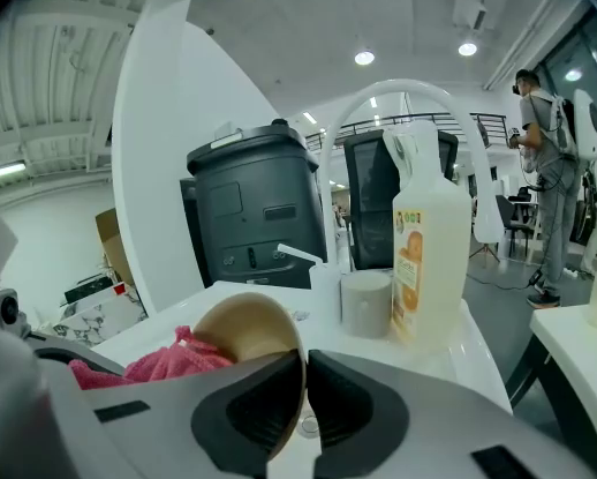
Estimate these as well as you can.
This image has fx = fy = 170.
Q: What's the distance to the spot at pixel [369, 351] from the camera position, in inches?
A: About 8.8 inches.
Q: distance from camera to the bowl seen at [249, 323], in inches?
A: Maybe 5.0 inches.
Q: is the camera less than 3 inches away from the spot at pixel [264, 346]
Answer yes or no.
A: No
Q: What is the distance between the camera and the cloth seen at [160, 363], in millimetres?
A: 99 millimetres.
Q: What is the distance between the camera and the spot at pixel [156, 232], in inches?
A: Close to 22.5 inches.
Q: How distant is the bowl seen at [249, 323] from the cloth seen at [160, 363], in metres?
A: Looks like 0.084 metres.
